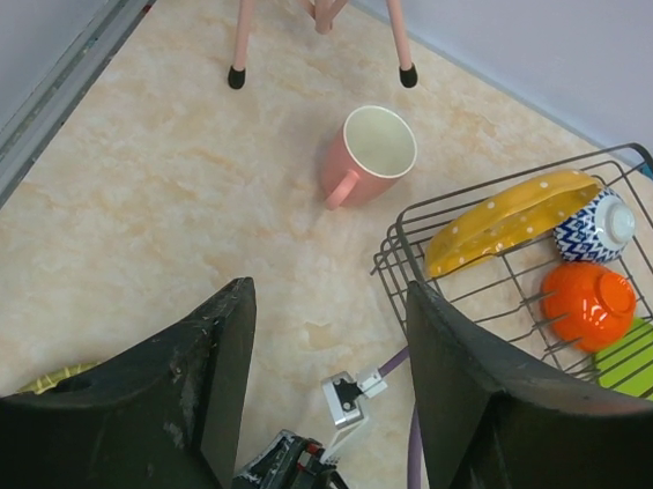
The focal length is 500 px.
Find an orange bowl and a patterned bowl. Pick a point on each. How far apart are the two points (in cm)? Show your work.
Orange bowl: at (590, 303), depth ≈ 56.3 cm
Patterned bowl: at (593, 237), depth ≈ 60.6 cm
Difference across the image ≈ 7.9 cm
Depth difference = 60.6 − 56.3 = 4.3 cm
Distance = √(difference across the image² + depth difference²) = √(7.9² + 4.3²) = 9.0 cm
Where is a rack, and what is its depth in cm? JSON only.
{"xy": [490, 287], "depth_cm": 60.9}
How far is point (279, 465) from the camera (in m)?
0.345
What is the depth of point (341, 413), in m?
0.383
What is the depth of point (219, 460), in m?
0.100
